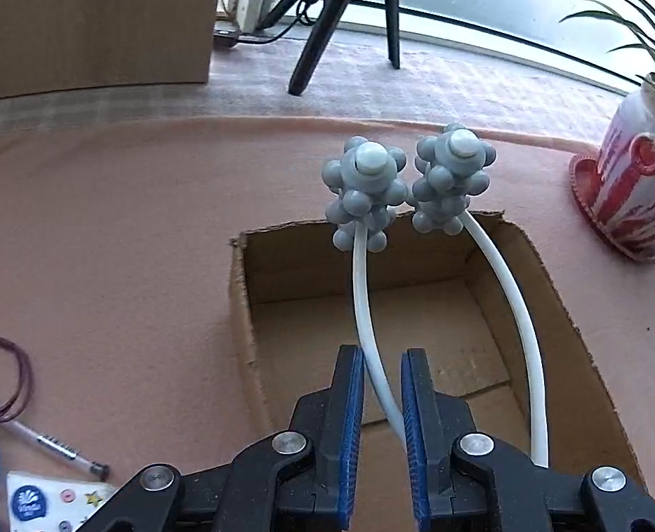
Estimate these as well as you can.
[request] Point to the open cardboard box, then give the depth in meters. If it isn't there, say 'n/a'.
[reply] [309, 328], 0.241 m
